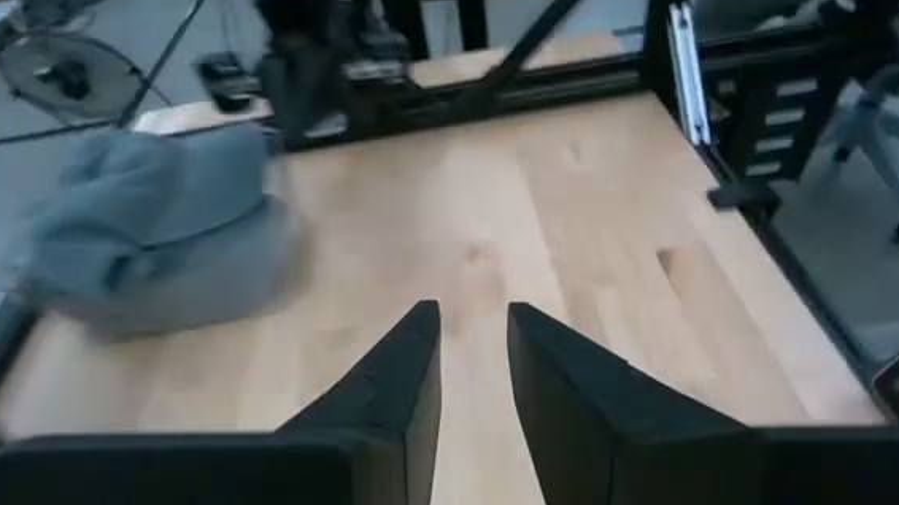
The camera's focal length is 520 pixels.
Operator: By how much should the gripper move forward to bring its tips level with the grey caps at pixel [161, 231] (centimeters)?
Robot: 32
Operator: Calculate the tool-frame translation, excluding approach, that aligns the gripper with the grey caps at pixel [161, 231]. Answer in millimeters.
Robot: 236 to the left and 99 down
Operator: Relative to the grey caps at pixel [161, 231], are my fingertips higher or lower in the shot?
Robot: lower
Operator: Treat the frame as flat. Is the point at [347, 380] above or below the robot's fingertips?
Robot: below
